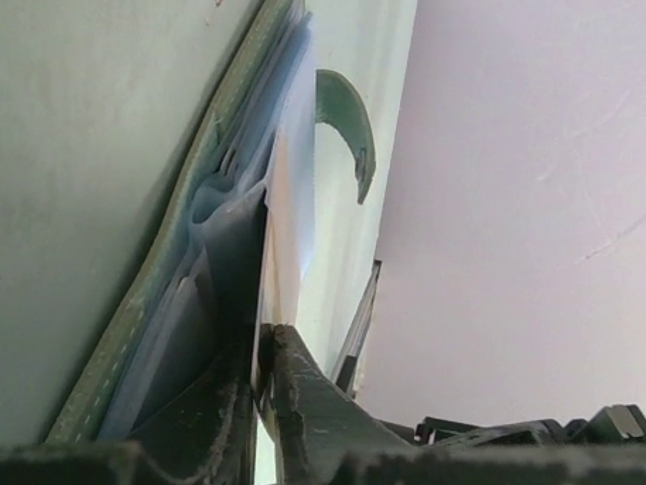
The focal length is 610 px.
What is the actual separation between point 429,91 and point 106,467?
0.690 meters

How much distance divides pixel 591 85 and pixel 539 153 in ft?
0.271

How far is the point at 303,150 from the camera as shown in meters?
0.162

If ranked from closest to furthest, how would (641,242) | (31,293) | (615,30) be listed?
(31,293)
(615,30)
(641,242)

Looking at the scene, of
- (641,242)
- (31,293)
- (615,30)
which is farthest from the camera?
(641,242)

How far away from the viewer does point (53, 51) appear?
70mm

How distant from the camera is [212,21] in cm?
11.5

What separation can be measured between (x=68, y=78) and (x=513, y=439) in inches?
16.59

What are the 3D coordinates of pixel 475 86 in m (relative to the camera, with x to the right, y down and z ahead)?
(0.162, -0.167, 0.675)

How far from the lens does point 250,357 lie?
0.379ft

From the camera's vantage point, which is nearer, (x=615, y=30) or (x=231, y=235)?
(x=231, y=235)

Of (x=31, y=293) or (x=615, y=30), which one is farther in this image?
(x=615, y=30)

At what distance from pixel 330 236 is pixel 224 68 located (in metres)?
0.209

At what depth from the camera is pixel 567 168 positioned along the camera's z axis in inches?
26.84

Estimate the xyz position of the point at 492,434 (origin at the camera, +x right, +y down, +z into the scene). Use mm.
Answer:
(118, 135, 431)

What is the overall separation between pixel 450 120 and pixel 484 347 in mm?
278

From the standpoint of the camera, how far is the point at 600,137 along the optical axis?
0.665m

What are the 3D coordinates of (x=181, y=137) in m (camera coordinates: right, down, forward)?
(-0.026, -0.019, 0.111)

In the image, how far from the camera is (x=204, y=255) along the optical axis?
0.112m

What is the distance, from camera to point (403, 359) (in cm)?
79.0

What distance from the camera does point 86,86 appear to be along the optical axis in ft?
0.257

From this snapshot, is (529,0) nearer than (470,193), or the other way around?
(529,0)
